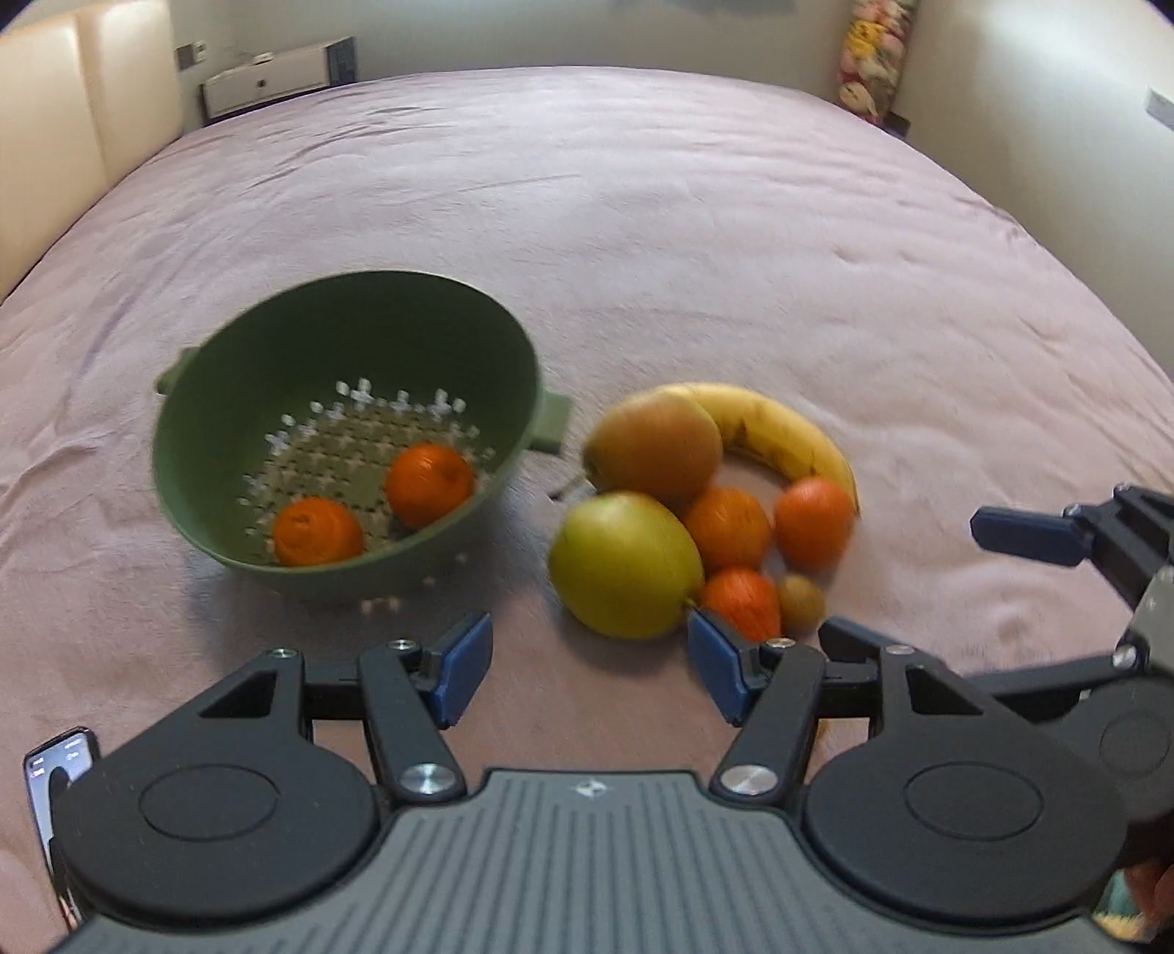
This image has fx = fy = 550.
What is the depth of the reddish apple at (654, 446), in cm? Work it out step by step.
True size ≈ 6.5 cm
Endpoints: (594, 428), (719, 466)
Size in the image = sqrt((719 - 594)^2 + (466 - 428)^2) = 131 px
Distance from the camera = focal length * true size / size in the image = 550 * 6.5 / 131 = 27.3 cm
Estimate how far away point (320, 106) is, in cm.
95.6
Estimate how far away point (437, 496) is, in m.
0.26
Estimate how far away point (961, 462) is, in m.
0.33
